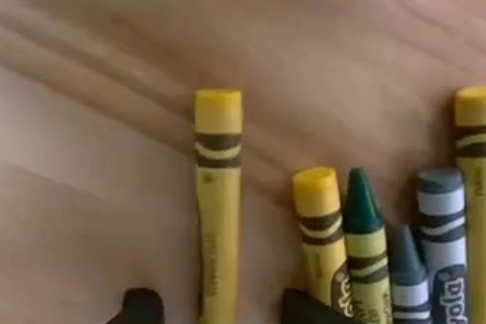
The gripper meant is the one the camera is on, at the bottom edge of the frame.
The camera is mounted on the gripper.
What planar nudge makes the fingers point straight at the lone yellow crayon? (Unit: inches)
=> left: 0.1 / up: 0.5
Camera distance of the lone yellow crayon? (Unit: inches) Number only.
=> 3.9
